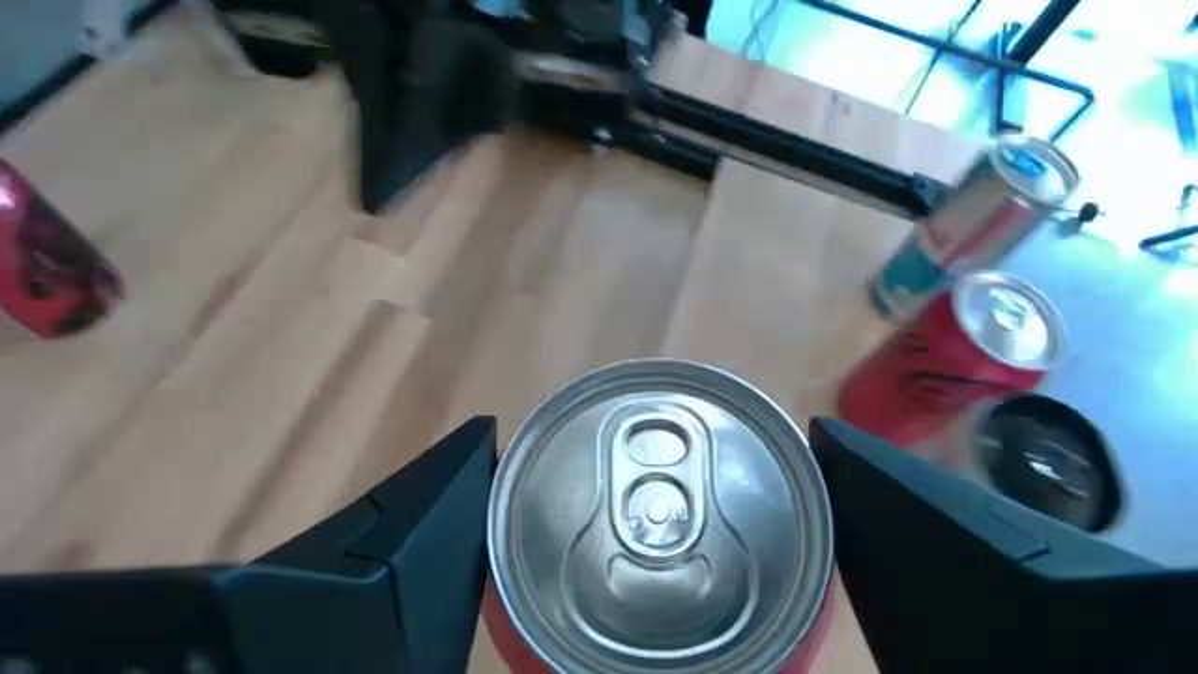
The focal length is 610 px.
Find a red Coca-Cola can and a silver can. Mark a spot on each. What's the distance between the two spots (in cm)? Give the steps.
Red Coca-Cola can: at (976, 352), depth ≈ 28.4 cm
Silver can: at (659, 525), depth ≈ 9.1 cm
Gap across the image ≈ 16.7 cm
Depth gap = 28.4 - 9.1 = 19.3 cm
Straight-line distance = sqrt(gap across the image^2 + depth gap^2) = sqrt(16.7^2 + 19.3^2) = 25.5 cm
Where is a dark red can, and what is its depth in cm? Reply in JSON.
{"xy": [60, 281], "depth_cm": 35.5}
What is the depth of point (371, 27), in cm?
23.3
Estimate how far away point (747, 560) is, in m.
0.088
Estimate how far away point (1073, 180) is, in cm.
33.4
